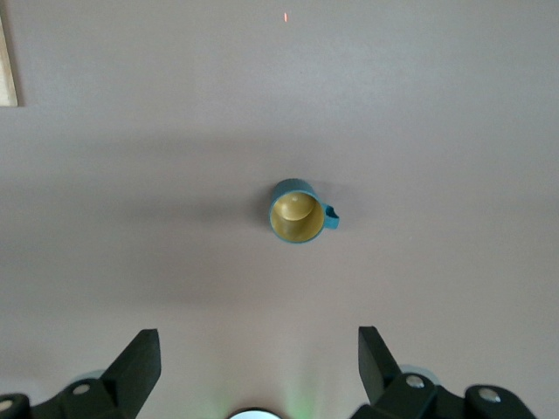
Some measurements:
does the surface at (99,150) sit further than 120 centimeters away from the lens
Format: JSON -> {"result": false}
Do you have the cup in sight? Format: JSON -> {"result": true}
